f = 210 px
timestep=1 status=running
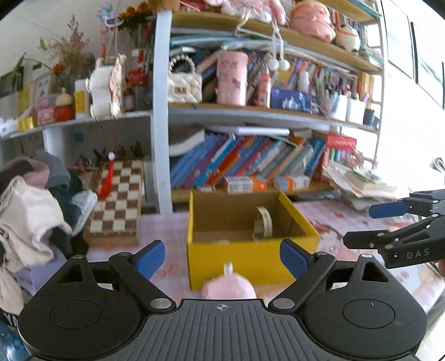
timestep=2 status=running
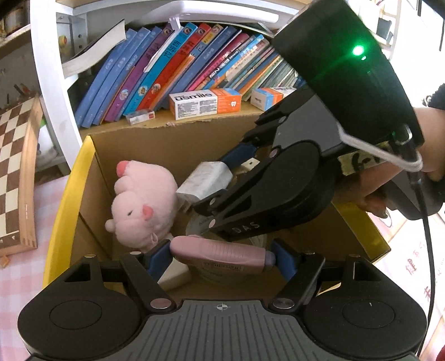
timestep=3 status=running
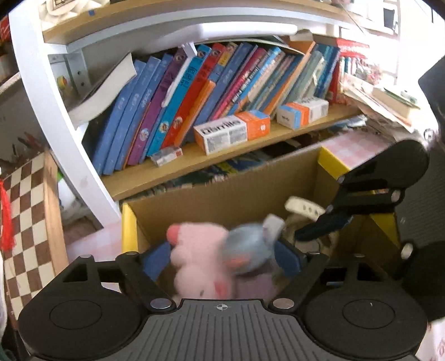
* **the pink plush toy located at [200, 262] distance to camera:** 179 millimeters
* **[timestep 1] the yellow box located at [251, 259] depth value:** 339 millimeters
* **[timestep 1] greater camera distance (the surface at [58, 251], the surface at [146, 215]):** The surface at [146, 215]
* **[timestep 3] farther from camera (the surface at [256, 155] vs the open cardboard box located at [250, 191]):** The surface at [256, 155]
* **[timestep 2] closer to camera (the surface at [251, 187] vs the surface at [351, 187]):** The surface at [351, 187]
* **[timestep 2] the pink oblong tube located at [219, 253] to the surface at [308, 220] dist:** 59 millimeters
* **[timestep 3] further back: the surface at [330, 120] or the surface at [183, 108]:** The surface at [330, 120]
